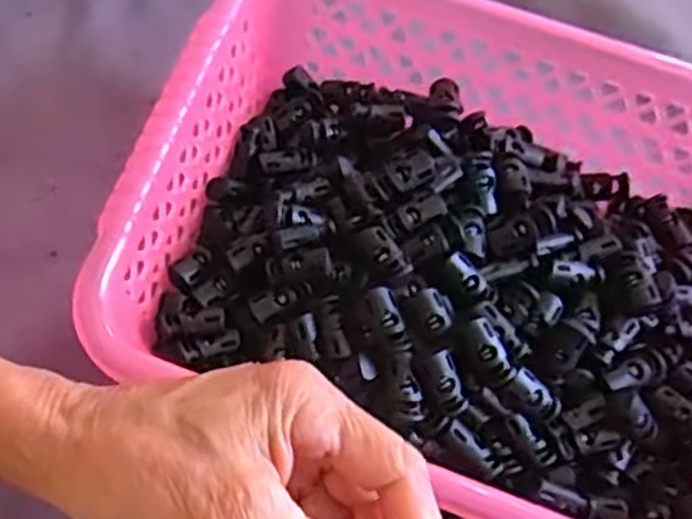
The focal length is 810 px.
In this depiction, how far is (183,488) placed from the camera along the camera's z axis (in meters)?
0.22

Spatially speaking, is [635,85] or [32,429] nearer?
[32,429]

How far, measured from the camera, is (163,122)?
0.33 meters

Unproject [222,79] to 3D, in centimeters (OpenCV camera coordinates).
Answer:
(-5.7, -8.0, 36.3)

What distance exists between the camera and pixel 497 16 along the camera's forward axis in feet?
1.24

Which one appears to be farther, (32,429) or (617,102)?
(617,102)

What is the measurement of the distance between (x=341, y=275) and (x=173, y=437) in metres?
0.14

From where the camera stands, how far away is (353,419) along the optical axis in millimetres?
240

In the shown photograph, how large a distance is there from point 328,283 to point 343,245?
1.8 centimetres

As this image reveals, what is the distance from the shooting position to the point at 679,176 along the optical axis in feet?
1.36

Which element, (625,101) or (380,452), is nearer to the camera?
(380,452)

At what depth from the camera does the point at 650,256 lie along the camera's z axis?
391mm

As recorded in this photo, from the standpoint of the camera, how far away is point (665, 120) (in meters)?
0.39

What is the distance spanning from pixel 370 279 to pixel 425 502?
0.389 feet

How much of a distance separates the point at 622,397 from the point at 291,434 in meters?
0.17

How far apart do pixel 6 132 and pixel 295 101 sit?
14.9 centimetres

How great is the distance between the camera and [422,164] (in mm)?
362

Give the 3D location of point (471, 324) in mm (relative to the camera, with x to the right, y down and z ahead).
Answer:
(47, 26, 325)

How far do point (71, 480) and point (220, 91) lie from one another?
20.1cm

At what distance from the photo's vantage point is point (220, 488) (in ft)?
0.71

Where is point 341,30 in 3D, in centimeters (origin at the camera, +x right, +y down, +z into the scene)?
(-0.4, -11.0, 40.1)
